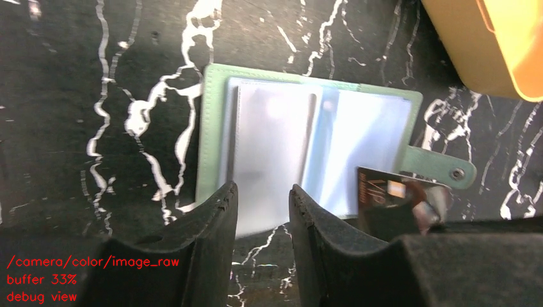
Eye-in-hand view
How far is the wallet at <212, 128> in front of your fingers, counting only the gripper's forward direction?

~37 millimeters.

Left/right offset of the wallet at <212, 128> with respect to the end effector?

Left by 30 millimeters.

